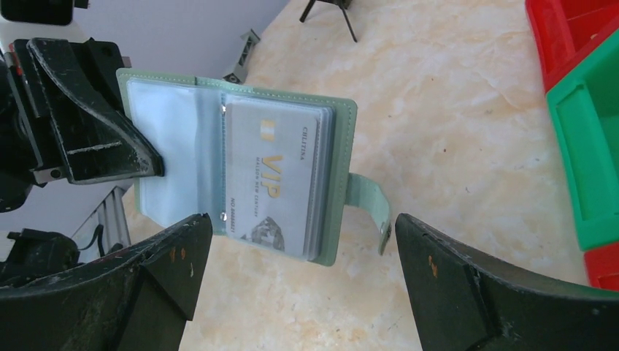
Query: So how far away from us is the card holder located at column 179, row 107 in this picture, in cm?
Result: approx. 18.6 centimetres
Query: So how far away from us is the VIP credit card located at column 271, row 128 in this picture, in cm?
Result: approx. 17.0 centimetres
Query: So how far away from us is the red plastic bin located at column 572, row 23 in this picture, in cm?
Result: approx. 24.6 centimetres
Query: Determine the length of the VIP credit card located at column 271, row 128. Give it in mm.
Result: approx. 86 millimetres
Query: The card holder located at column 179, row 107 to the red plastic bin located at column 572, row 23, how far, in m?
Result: approx. 0.302 metres
